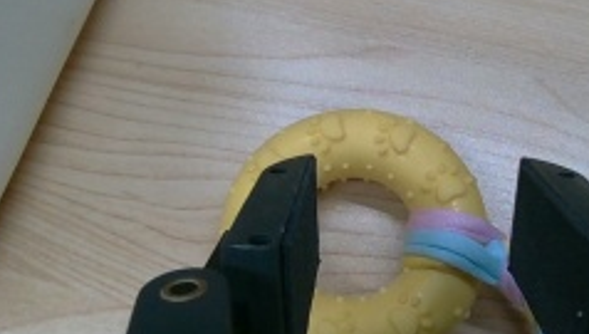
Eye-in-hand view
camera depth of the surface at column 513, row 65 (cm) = 16.0
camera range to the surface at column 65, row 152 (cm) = 17.5
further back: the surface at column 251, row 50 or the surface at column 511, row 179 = surface at column 251, row 50
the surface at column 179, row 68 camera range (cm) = 17.9
